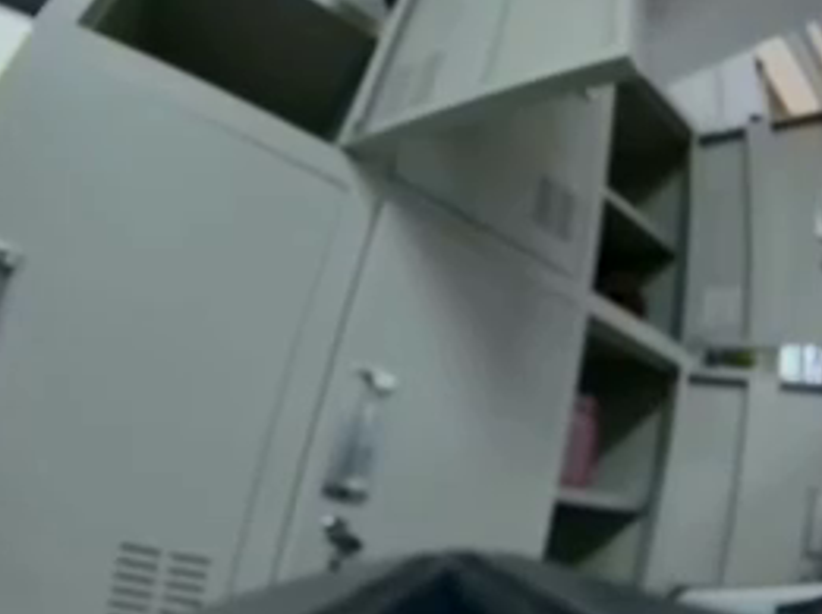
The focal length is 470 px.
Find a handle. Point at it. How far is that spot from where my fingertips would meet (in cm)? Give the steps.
Where the fingertips would meet: pixel (471, 542), depth ≈ 11.0 cm
Handle: pixel (348, 480), depth ≈ 36.9 cm
Ahead = object depth − fingertip depth = 36.9 − 11.0 = 25.9 cm
Right of the fingertips ≈ -8.1 cm
Down from the fingertips ≈ 7.2 cm
Total distance = √(ahead² + right² + down²) = √(25.9² + (-8.1)² + 7.2²) = 28.1 cm
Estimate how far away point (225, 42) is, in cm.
53.9
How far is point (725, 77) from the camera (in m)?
2.129
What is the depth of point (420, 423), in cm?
41.4
